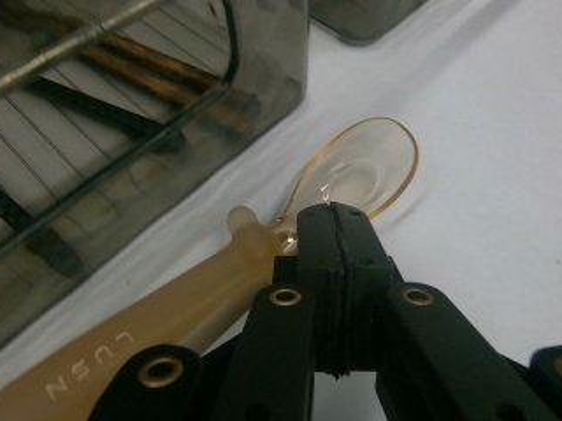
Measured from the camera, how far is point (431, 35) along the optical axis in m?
0.157

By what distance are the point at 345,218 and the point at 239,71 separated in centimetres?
5.0

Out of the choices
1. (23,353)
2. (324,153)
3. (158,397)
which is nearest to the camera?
(158,397)

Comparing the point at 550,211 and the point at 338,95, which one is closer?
the point at 550,211

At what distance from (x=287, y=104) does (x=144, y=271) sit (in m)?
0.073

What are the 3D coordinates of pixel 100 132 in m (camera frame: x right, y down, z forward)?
(-0.064, -0.028, 0.138)

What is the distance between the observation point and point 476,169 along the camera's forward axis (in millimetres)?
127

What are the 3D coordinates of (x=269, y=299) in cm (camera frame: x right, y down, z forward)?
(-0.2, 1.6, 6.8)

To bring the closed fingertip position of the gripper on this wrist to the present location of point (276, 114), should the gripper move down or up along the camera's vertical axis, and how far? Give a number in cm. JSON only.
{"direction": "up", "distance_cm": 4.1}

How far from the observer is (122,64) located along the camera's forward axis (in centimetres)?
14.7

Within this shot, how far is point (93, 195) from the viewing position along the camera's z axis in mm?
94

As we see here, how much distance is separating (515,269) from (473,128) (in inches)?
2.08

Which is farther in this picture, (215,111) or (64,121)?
(64,121)

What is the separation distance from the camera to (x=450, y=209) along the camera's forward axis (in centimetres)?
12.1

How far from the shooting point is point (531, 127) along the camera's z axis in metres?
0.134

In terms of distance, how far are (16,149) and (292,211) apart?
0.333 feet

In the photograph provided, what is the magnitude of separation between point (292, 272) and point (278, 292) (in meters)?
0.012

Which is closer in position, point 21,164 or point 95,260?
point 95,260

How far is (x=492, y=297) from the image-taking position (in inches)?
4.23

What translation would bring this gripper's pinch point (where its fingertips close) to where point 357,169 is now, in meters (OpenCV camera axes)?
(0.013, -0.022, 0.016)

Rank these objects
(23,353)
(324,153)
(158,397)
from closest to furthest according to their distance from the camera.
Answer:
1. (158,397)
2. (23,353)
3. (324,153)

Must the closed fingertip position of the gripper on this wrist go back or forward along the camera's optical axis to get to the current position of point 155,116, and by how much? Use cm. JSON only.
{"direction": "forward", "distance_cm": 2.5}

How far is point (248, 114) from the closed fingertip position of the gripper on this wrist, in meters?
0.045

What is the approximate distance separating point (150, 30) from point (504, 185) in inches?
5.88

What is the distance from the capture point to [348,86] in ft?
0.480

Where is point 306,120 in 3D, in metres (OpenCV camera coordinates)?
(0.009, -0.033, 0.140)

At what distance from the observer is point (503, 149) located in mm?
130
